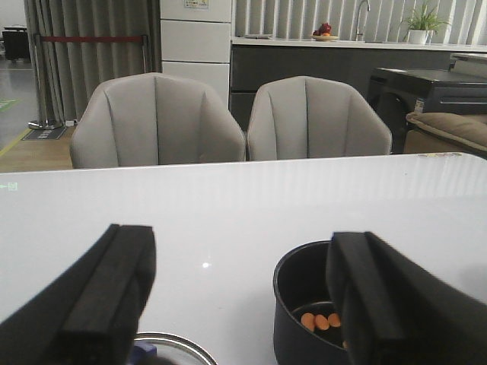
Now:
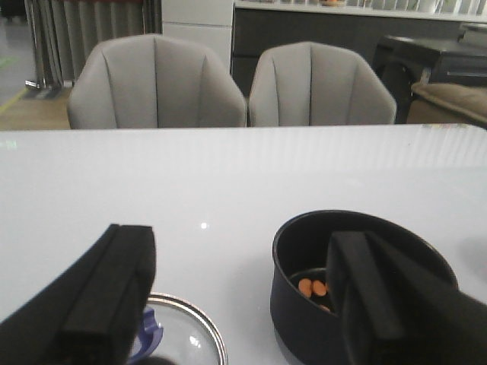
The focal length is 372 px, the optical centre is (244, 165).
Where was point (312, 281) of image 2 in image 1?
[315, 315]
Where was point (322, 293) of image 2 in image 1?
[325, 327]
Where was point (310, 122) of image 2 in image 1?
[308, 155]
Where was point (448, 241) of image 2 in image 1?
[450, 270]
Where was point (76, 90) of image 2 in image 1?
[79, 130]
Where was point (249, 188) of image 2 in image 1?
[250, 222]
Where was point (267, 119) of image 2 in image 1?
[266, 153]
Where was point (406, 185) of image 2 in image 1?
[406, 214]
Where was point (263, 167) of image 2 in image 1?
[263, 201]
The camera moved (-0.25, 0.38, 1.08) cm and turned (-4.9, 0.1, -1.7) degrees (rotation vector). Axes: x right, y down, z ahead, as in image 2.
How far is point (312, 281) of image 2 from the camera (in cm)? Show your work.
Same point in image 1: (315, 315)
Lens distortion: small
Corrected for the turn = (315, 315) rotated by (4.9, -0.1, 1.7) degrees = (308, 281)
Parallax in x = 308 − 312 = -4 px, too small to triangulate
Depth by eye ≈ 43.9 cm
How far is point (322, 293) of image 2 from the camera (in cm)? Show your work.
Same point in image 1: (325, 327)
Lens distortion: small
Corrected for the turn = (325, 327) rotated by (4.9, -0.1, 1.7) degrees = (317, 293)
Parallax in x = 317 − 322 = -5 px, too small to triangulate
Depth by eye ≈ 42.2 cm
